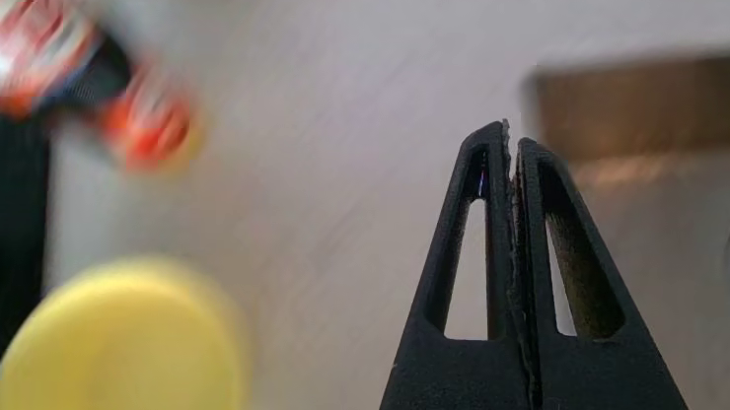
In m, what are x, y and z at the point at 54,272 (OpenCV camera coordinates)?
(-0.179, 0.039, 0.402)

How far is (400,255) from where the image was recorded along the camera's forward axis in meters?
0.38

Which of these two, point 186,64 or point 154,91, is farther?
point 186,64

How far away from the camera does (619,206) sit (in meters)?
0.58

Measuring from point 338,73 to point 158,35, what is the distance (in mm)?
126

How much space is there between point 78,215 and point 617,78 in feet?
1.16

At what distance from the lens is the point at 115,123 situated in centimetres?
33.4

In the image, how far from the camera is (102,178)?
0.42m

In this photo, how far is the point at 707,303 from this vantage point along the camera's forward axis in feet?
1.78

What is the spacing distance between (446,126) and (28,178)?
259mm

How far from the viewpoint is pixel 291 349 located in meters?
0.37

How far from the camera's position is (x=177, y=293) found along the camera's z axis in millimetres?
348

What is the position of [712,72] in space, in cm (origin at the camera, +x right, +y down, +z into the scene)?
(24.2, -9.2, 41.6)

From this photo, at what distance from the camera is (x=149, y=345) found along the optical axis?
37.1 centimetres

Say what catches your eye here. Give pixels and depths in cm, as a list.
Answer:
- yellow bowl (118, 375): 37.2 cm

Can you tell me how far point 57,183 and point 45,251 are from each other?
0.04 m

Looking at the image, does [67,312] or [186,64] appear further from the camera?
[186,64]
